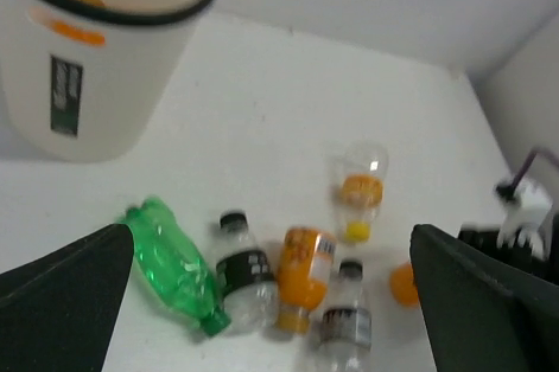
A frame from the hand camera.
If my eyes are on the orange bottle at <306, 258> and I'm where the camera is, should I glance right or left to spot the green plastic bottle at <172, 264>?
left
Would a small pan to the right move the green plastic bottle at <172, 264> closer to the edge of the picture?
yes
